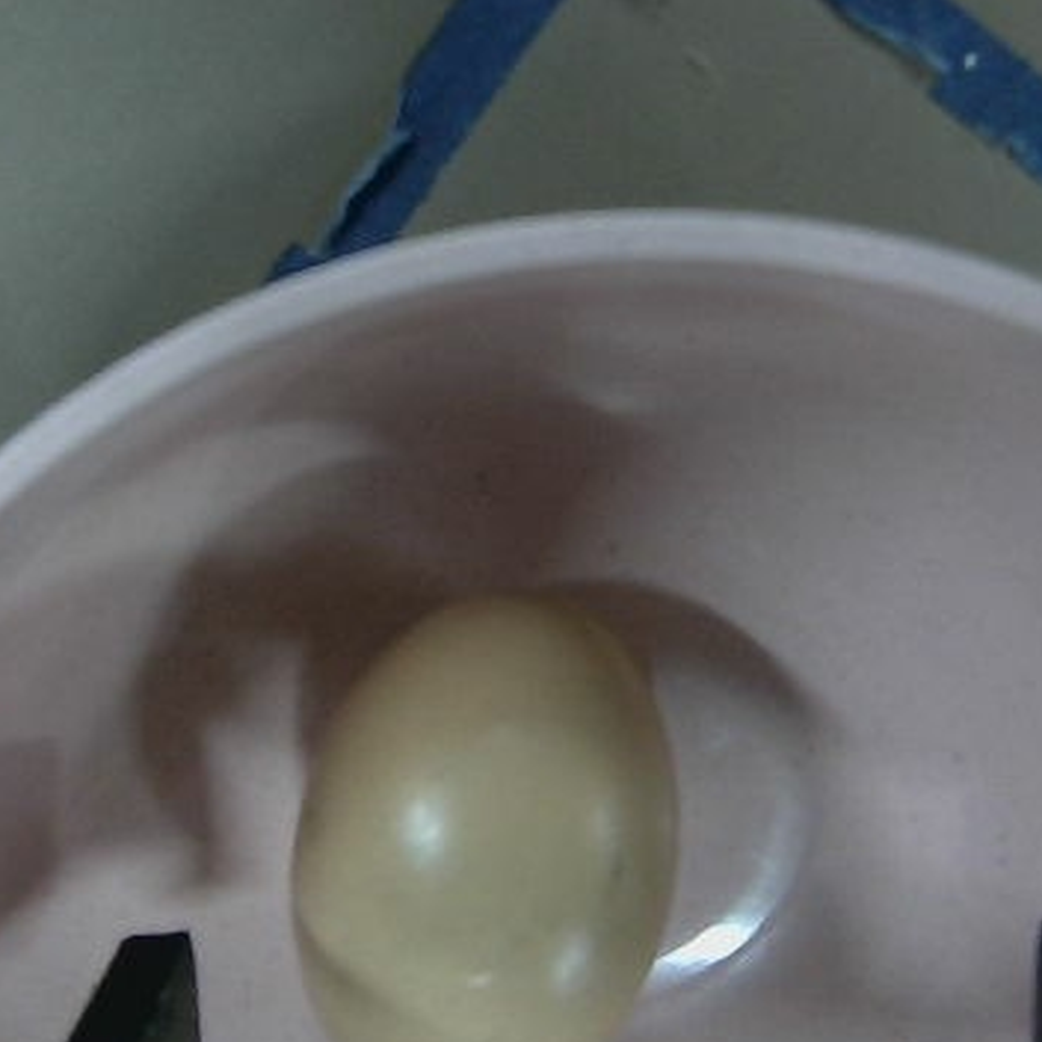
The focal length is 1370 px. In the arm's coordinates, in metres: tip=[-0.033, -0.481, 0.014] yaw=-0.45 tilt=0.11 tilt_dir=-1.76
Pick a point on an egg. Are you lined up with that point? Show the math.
Egg: pixel (486, 809)
Going straight down, the gripper lands at: (605, 963)
Offset right in the picture ≈ -0.014 m
Offset up in the picture ≈ 0.024 m
Picture right, in the arm's axes = (cos(yaw), sin(yaw)) = (cos(-0.45), sin(-0.45)) = (0.900, -0.435)
Picture up, in the arm's axes = (-sin(yaw), cos(yaw)) = (0.435, 0.900)
Move = offset right * picture right + offset up * picture up = -0.014 * (0.900, -0.435) + 0.024 * (0.435, 0.900) = (-0.002, 0.028) m
Target = tip + move = (-0.033, -0.481) + (-0.002, 0.028) = (-0.035, -0.453) m
Distance to move = sqrt((-0.002)^2 + 0.028^2) = 0.028 m
Lined up (within 0.02 m)? 0.028 >= 0.02, so no
